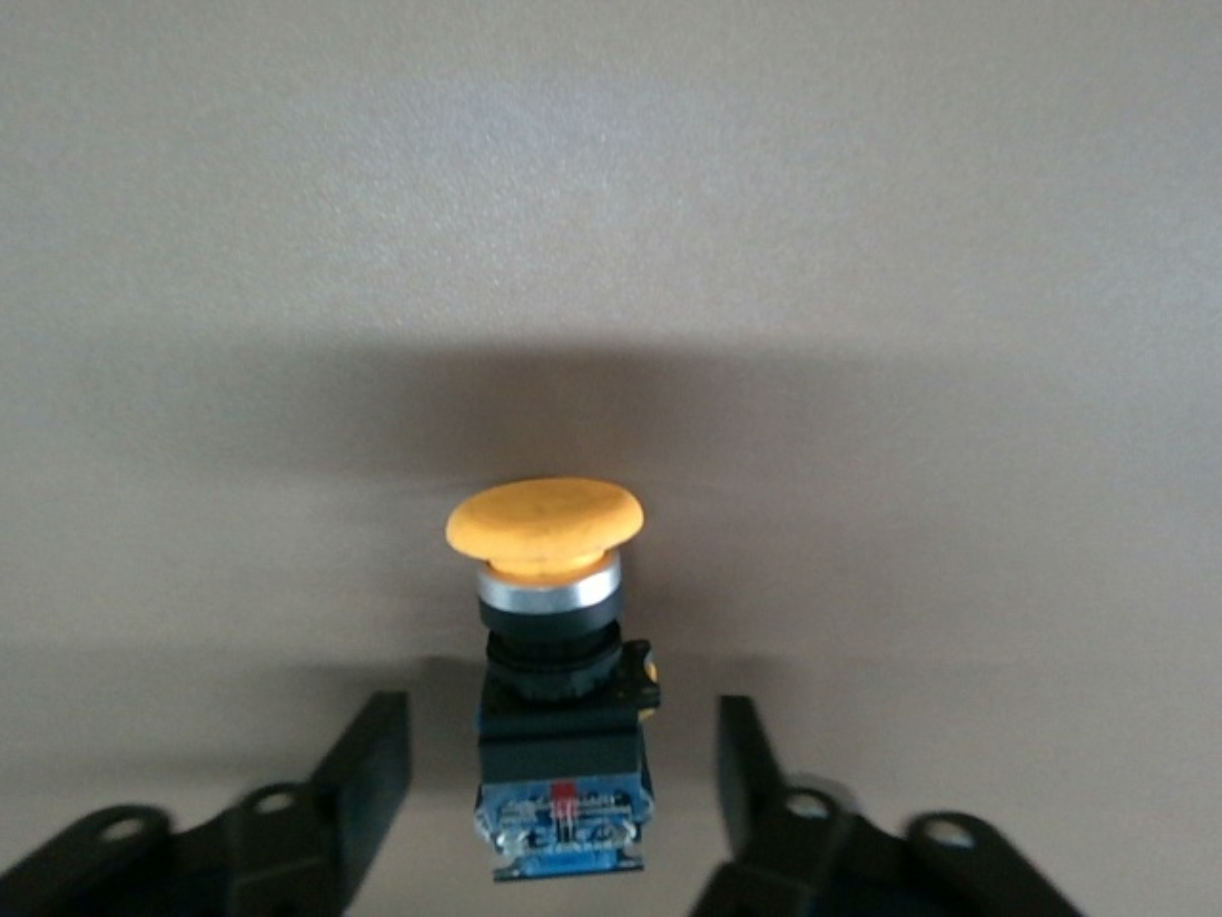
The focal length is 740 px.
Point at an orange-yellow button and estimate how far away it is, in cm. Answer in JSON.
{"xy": [541, 530], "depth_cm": 14.2}
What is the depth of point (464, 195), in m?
0.151
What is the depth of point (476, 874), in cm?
18.4
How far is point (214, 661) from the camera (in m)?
0.168
